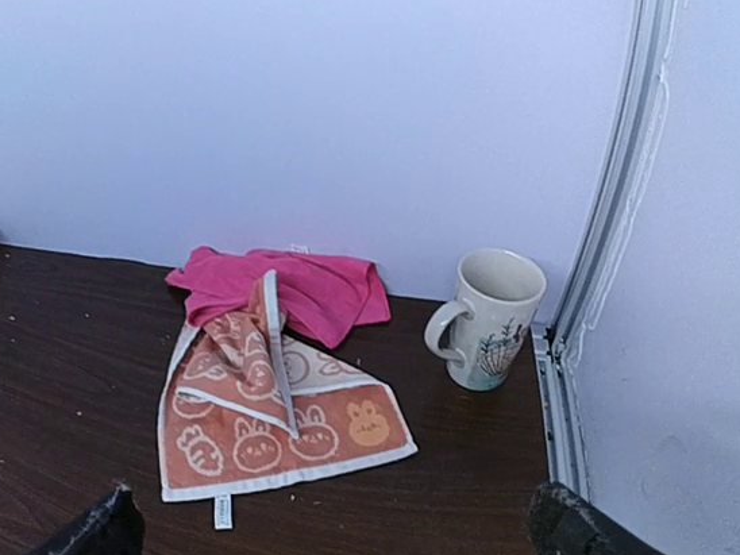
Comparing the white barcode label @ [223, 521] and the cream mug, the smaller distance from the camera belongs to the white barcode label.
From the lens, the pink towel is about 585 mm away.
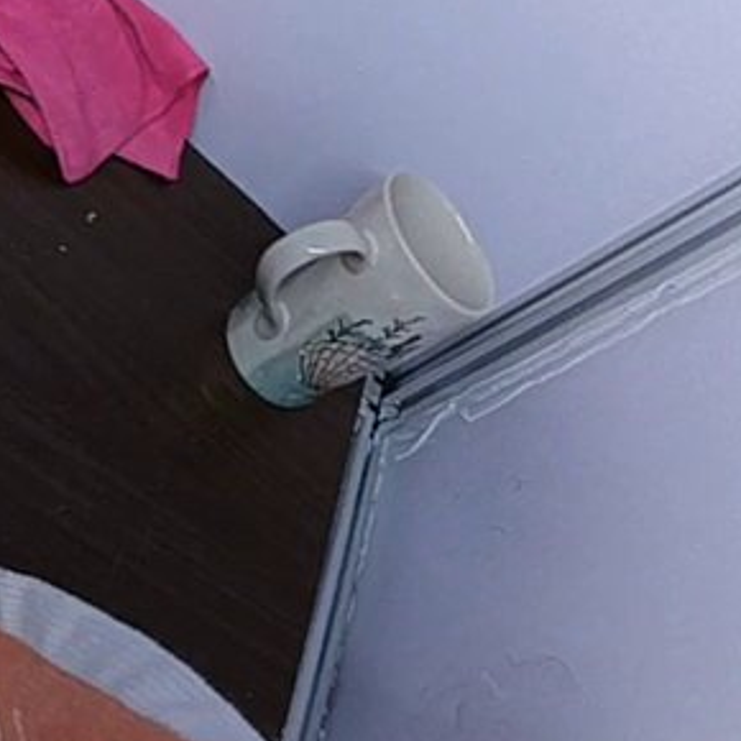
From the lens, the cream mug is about 438 mm away.
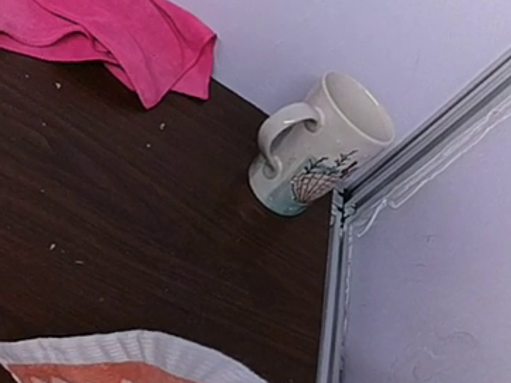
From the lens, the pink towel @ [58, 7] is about 411 mm away.
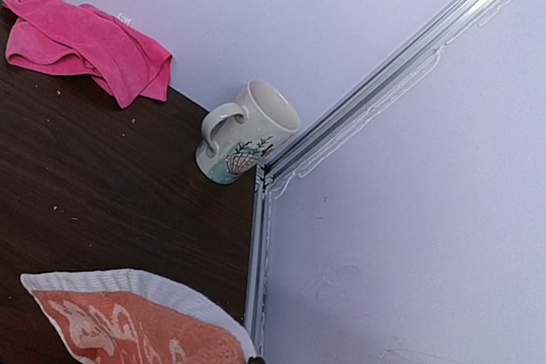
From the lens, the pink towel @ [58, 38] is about 405 mm away.
